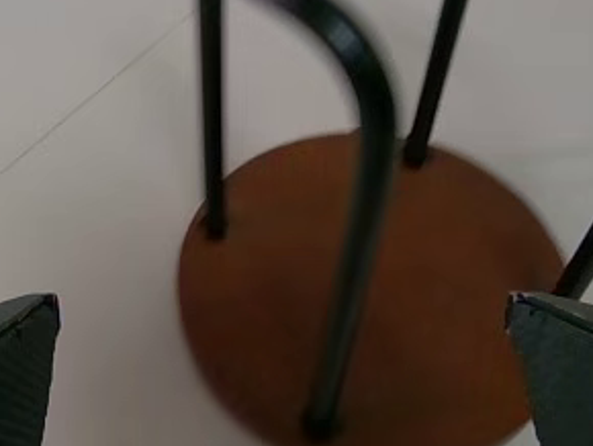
Seen from the camera, the point at x=211, y=201 lies at a depth of 0.224 metres.
The depth of the point at x=197, y=324 is 0.216 metres.
The point at x=454, y=168 lies at a distance from the point at x=234, y=303 of about 0.079 metres.
